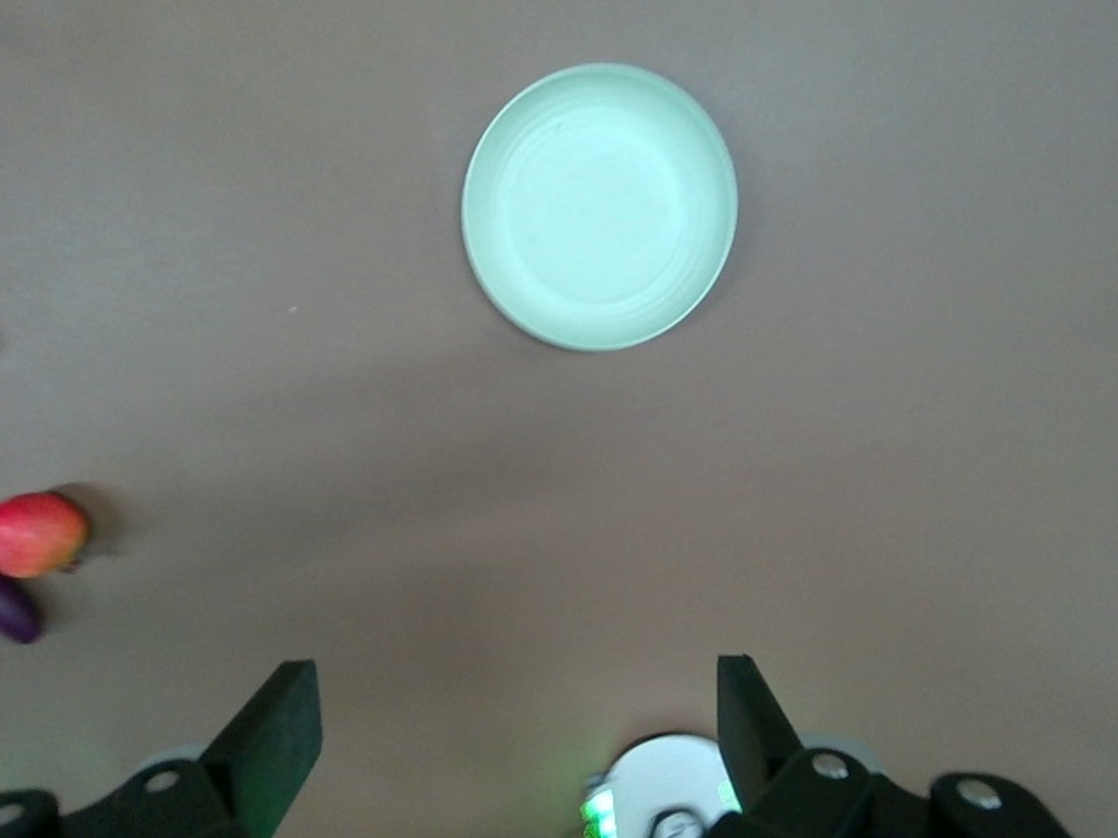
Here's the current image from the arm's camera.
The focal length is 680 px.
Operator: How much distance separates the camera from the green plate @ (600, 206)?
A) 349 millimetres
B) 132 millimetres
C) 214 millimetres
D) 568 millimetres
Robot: D
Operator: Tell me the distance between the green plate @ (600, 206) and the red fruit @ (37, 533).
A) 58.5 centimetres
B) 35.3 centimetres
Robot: A
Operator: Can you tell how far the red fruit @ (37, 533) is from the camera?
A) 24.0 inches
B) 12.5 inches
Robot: A
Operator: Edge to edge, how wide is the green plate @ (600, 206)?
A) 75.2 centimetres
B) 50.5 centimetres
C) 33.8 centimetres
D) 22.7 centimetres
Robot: D
